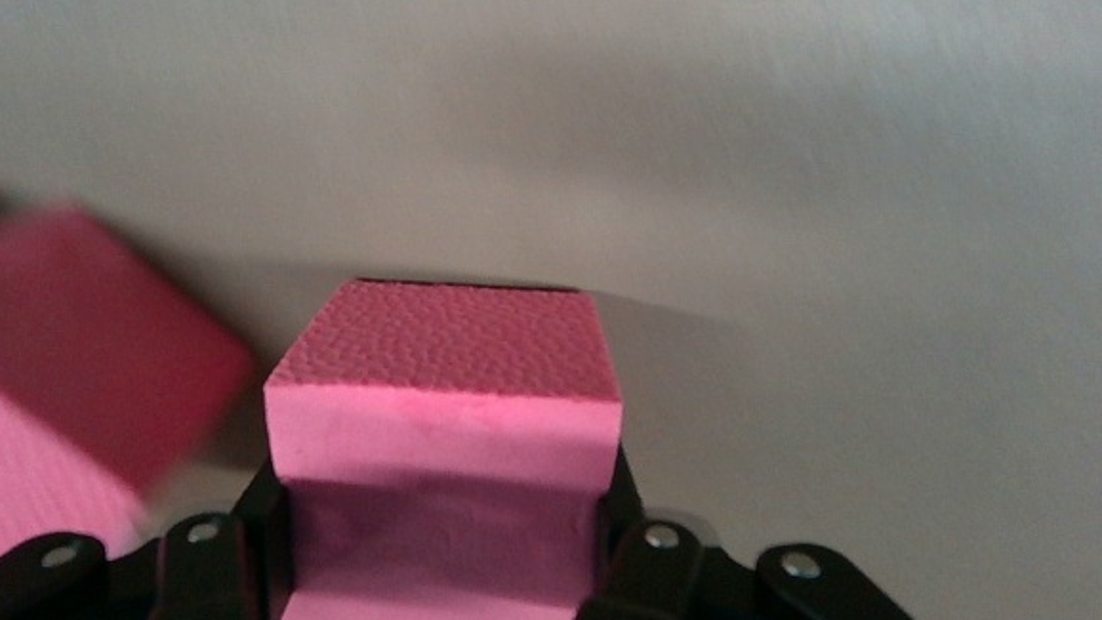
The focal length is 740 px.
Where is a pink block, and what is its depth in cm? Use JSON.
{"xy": [443, 416], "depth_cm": 12.1}
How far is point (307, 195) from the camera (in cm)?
17.8
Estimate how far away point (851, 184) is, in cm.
17.4
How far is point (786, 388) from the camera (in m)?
0.19
